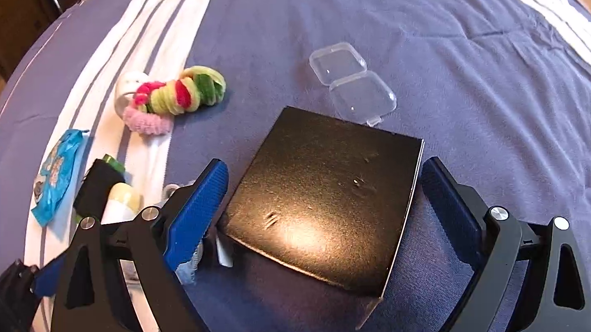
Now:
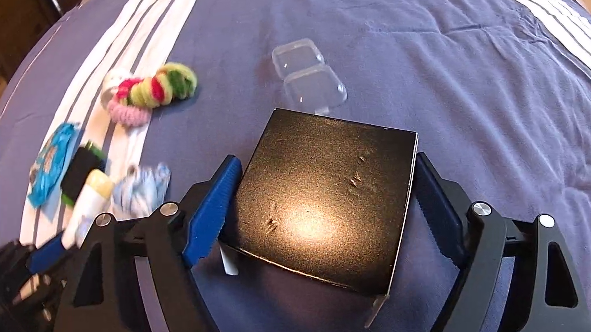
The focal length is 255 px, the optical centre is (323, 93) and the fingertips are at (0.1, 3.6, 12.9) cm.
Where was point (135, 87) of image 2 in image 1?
[156, 92]
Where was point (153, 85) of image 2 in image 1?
[177, 90]
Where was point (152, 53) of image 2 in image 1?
[167, 53]
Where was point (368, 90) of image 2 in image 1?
[414, 97]
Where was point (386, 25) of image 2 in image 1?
[418, 29]
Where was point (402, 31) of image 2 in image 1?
[434, 37]
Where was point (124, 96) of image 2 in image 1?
[143, 101]
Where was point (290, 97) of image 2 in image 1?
[339, 105]
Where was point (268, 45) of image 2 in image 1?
[302, 48]
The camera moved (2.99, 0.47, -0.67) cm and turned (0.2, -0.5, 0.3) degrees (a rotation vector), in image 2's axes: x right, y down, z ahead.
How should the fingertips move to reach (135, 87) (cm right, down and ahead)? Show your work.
In image 1: (156, 92)
Lens distortion: too large to triangulate
Estimated depth ≈ 15.4 cm
Right of the camera ≈ -14.2 cm
Down from the camera ≈ -0.5 cm
From the fingertips = (right, down, depth) - fingertips = (-14.2, -0.5, 15.4) - (0.1, 3.6, 12.9) = (-14.3, -4.1, 2.5) cm
Between the fingers? no
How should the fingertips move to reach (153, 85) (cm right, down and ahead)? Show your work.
In image 1: (177, 90)
Lens distortion: too large to triangulate
Estimated depth ≈ 15.6 cm
Right of the camera ≈ -12.4 cm
Down from the camera ≈ -0.6 cm
From the fingertips = (right, down, depth) - fingertips = (-12.4, -0.6, 15.6) - (0.1, 3.6, 12.9) = (-12.5, -4.2, 2.7) cm
Between the fingers? no
